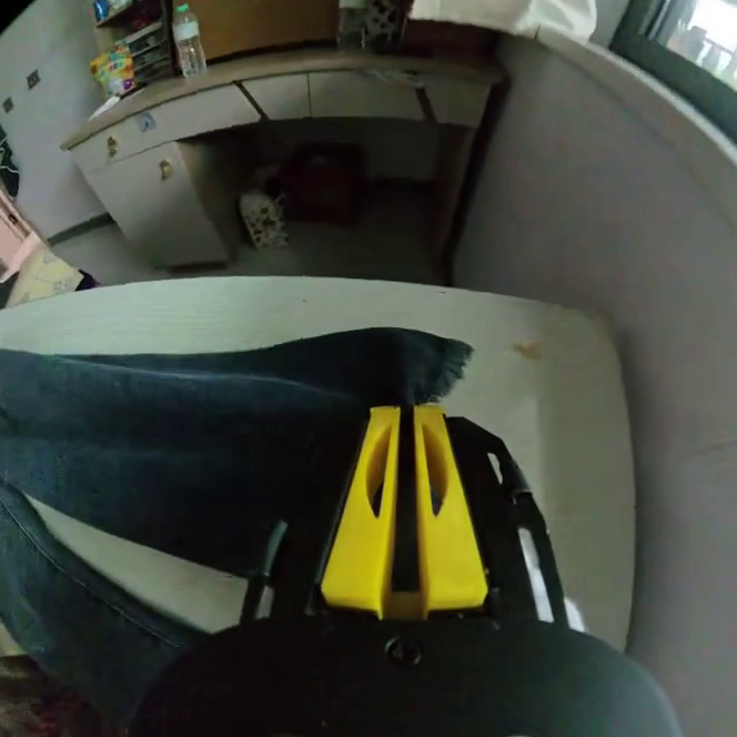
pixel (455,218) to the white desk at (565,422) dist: 93.5 centimetres
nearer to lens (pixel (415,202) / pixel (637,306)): pixel (637,306)
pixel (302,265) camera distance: 128.6 centimetres
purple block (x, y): not in frame
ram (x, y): ram not found
